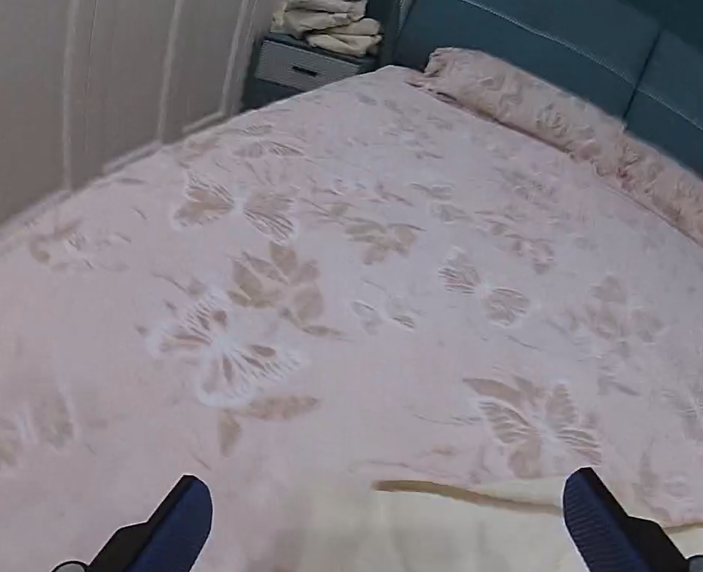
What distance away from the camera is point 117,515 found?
0.214m

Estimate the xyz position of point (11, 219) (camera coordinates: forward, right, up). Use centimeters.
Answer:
(91.3, -83.7, 18.9)

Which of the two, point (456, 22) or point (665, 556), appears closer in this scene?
point (665, 556)

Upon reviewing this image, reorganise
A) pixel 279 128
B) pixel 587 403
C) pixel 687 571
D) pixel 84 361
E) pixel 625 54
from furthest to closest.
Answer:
pixel 625 54, pixel 279 128, pixel 587 403, pixel 84 361, pixel 687 571

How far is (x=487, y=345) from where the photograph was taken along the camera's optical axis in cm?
43.6

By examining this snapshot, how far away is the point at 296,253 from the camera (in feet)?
1.516

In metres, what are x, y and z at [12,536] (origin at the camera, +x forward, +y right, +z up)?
(0.177, -0.193, -0.129)

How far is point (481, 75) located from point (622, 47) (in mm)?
688

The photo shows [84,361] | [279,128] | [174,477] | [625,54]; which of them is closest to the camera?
[174,477]

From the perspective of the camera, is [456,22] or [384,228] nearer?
[384,228]

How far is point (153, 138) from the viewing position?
1374mm

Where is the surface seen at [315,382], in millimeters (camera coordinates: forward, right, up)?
(341, -27, -71)

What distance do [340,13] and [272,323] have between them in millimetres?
1602

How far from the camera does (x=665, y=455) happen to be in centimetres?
37.8

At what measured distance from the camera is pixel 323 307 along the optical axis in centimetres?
41.1

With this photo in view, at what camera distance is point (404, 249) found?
20.97 inches

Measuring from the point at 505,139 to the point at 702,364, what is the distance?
805mm

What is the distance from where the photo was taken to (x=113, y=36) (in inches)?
38.33

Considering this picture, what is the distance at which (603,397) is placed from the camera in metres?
0.425

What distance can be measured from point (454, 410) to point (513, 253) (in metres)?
0.321

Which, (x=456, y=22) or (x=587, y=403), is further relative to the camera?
(x=456, y=22)

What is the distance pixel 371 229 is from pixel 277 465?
330 mm

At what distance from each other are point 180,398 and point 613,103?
1771 mm
